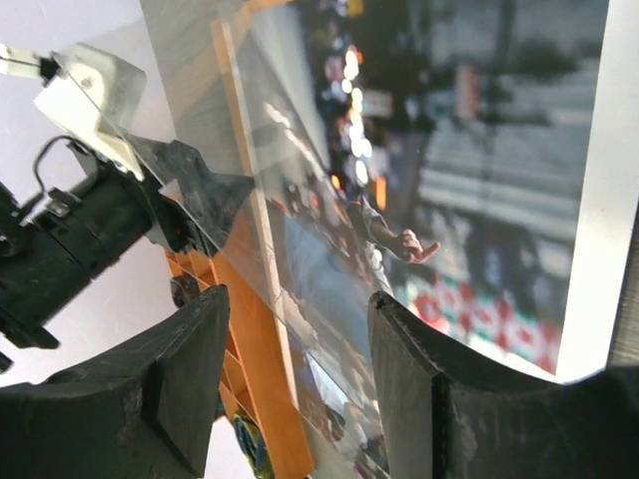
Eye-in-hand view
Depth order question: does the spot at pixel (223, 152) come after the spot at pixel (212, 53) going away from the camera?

Yep

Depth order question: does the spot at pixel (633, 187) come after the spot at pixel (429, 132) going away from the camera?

Nope

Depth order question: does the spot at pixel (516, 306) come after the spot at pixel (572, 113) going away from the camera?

Yep

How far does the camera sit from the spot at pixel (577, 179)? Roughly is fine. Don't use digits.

One hundred fifty-one millimetres

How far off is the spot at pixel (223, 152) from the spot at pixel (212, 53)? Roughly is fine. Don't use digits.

Ninety-six millimetres

